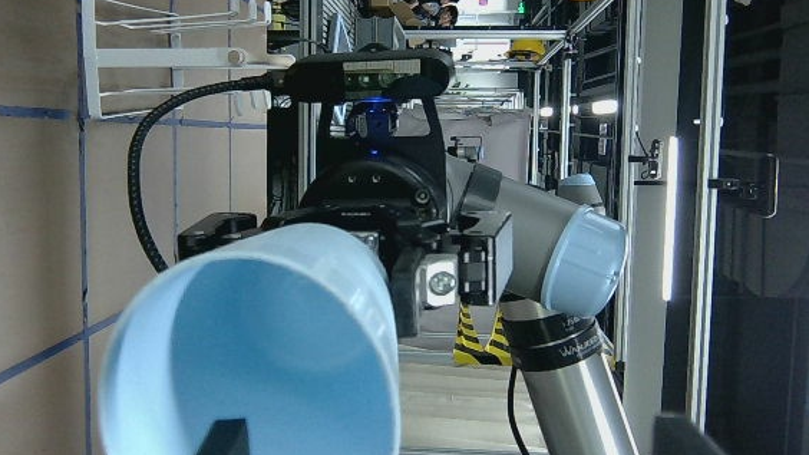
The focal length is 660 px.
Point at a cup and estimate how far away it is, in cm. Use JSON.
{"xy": [248, 371], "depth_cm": 21.8}
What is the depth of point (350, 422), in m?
0.20
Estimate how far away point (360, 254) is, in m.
0.20
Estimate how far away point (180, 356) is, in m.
0.20
